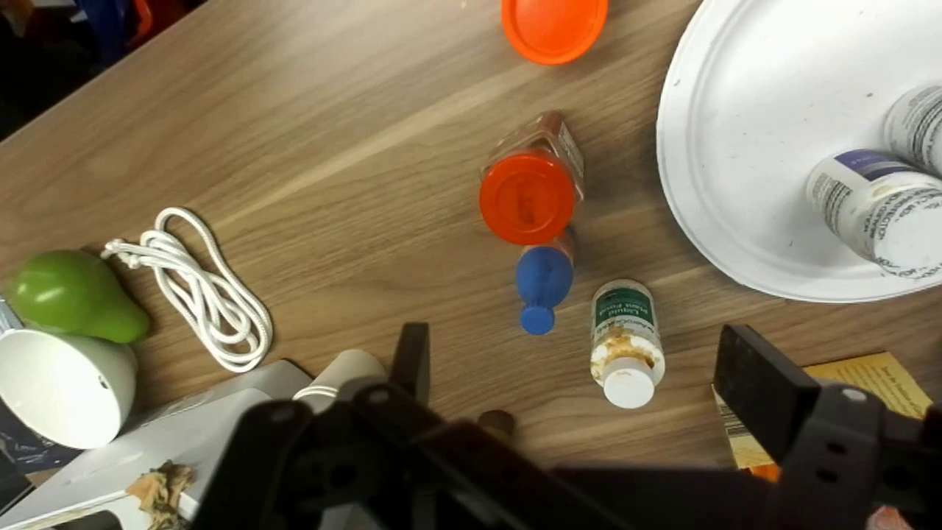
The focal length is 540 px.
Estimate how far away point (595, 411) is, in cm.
42.1
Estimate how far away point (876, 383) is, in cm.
33.1
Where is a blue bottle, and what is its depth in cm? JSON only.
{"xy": [544, 275], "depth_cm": 29.4}
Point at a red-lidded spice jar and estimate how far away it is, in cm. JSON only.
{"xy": [526, 198], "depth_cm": 24.7}
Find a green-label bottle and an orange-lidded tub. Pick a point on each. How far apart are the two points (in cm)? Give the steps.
Green-label bottle: pixel (626, 331), depth ≈ 30.7 cm
Orange-lidded tub: pixel (556, 26), depth ≈ 26.5 cm
Offset across the image ≈ 16.2 cm
Depth offset = 30.7 - 26.5 = 4.2 cm
Distance = √(offset across the image² + depth offset²) = √(16.2² + 4.2²) = 16.7 cm
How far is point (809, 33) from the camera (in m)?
0.29
